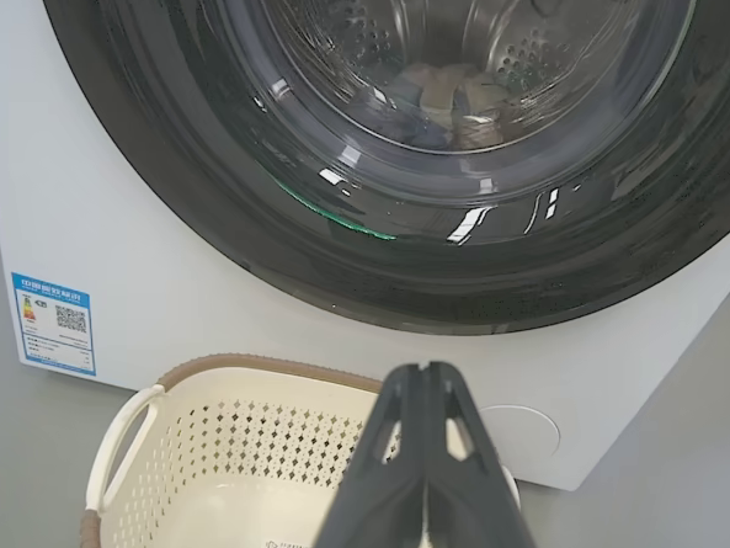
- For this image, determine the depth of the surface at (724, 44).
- Around 31.0 cm
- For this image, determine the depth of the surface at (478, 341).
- Around 49.4 cm
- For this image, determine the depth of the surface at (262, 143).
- Around 39.9 cm
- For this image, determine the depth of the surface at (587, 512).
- Around 60.3 cm
